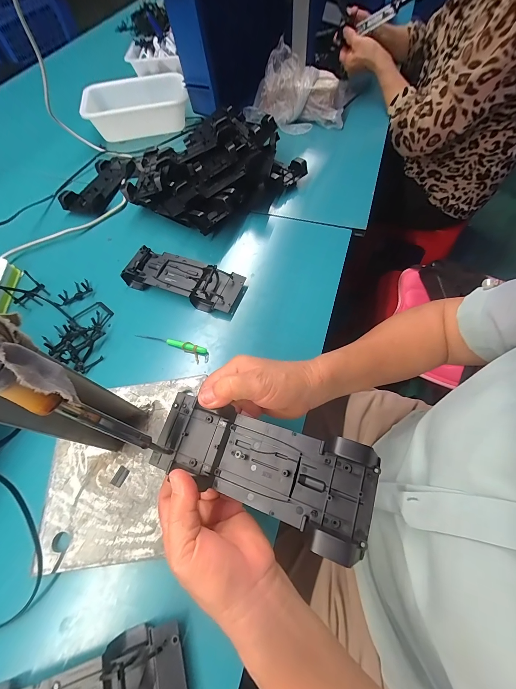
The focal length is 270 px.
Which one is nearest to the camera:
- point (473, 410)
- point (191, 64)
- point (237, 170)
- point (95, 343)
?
point (473, 410)

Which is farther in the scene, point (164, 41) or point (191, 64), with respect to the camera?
point (164, 41)

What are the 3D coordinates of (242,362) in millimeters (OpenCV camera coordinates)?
(-16, 18, 281)

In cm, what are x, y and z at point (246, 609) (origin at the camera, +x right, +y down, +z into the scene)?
(-0.8, 18.8, 19.5)

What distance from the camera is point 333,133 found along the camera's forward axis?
67.5cm

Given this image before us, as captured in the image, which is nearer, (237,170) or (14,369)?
(14,369)

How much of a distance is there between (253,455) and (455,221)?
3.263ft

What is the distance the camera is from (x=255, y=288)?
17.47 inches

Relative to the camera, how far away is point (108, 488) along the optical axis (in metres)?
0.319

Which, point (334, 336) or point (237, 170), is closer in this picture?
point (237, 170)

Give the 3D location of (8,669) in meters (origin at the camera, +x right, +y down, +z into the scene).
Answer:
(-0.235, 0.306, 0.259)

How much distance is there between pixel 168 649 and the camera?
24.8 cm

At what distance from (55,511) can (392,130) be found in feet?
3.265

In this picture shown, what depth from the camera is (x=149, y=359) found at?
0.401 m

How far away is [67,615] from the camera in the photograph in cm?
27.2

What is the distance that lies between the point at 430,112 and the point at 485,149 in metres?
0.205

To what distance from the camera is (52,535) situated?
299 mm

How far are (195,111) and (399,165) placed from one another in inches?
23.17

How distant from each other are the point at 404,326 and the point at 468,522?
0.204 metres

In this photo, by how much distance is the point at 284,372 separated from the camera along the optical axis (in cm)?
26.4

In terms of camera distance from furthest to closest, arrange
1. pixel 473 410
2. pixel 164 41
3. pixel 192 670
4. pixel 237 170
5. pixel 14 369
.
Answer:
pixel 164 41 > pixel 237 170 > pixel 192 670 > pixel 473 410 > pixel 14 369

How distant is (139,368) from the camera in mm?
396

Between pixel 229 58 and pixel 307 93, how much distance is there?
0.653 ft
